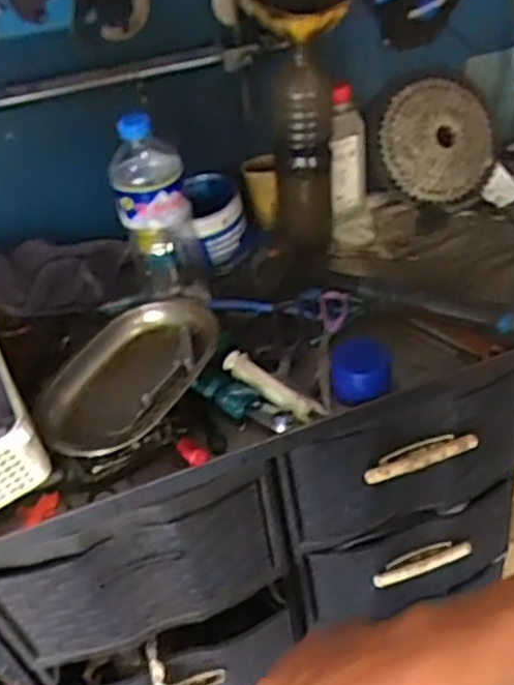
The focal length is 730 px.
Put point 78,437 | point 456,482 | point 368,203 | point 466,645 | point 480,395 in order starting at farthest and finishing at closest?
1. point 368,203
2. point 456,482
3. point 480,395
4. point 78,437
5. point 466,645

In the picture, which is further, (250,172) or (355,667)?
(250,172)

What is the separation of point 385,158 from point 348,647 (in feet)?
2.563

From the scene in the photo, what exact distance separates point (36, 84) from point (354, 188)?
43.6cm

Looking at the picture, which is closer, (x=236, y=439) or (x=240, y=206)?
(x=236, y=439)

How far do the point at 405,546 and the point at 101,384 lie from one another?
46.2 centimetres

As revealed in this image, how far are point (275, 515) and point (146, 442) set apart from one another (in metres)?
0.188

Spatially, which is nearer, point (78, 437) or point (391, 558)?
point (78, 437)

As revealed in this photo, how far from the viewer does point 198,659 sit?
34.64 inches

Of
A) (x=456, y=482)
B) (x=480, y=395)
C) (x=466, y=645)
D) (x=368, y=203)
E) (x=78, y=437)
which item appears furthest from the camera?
(x=368, y=203)

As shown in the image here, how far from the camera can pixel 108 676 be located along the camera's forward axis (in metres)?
0.902

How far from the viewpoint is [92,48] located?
0.863m

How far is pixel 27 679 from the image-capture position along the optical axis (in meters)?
0.863

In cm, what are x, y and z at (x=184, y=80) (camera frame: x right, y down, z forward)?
(-8.9, -32.3, 93.6)

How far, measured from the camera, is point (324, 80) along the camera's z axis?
91.5cm

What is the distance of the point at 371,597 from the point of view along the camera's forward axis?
38.97 inches

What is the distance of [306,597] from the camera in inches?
37.85

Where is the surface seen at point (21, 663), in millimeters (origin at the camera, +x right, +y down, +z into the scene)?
(-275, 375, 844)

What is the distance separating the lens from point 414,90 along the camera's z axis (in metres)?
1.040

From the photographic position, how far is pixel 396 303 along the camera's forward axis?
0.881 meters

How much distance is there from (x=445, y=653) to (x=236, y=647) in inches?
23.70

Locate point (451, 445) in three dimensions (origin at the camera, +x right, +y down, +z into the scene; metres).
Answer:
(0.228, 0.121, 0.847)

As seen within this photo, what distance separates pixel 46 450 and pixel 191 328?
21.2cm
